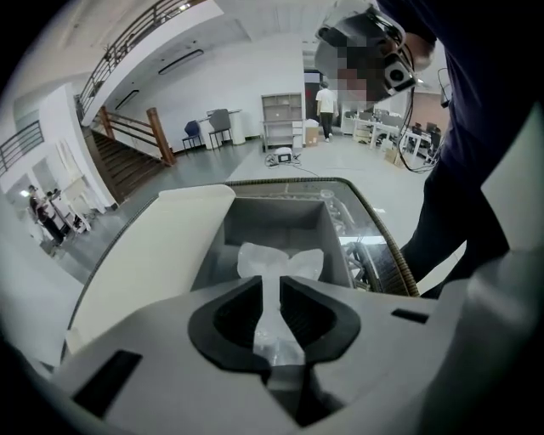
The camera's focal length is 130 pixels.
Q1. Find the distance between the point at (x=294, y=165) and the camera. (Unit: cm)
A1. I'd say 200.5 centimeters.

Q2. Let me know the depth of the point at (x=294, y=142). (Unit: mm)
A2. I'd estimate 2635 millimeters.

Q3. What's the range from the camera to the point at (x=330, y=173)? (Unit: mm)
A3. That's 1743 millimeters.

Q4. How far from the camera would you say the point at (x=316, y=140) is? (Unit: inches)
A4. Estimated at 105.7 inches.

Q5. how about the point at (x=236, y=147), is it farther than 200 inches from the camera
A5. no

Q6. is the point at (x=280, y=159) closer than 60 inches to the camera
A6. no

